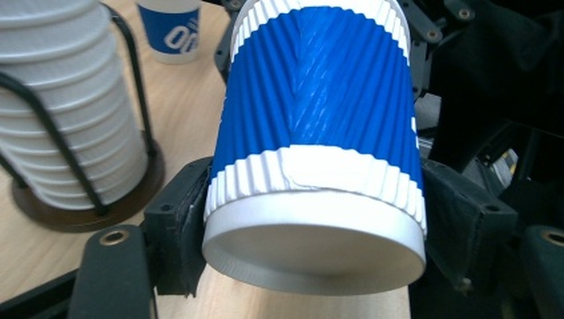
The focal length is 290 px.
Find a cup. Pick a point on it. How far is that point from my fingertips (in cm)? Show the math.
Where the fingertips would meet: at (308, 175), depth ≈ 11.2 cm
Cup: at (169, 16), depth ≈ 31.9 cm
Ahead = object depth − fingertip depth = 31.9 − 11.2 = 20.7 cm
Right of the fingertips ≈ -13.5 cm
Down from the fingertips ≈ -16.6 cm
Total distance = √(ahead² + right² + down²) = √(20.7² + (-13.5)² + (-16.6)²) = 29.8 cm
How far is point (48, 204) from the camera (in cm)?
20.4
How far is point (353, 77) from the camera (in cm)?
6.7
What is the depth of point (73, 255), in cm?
19.5
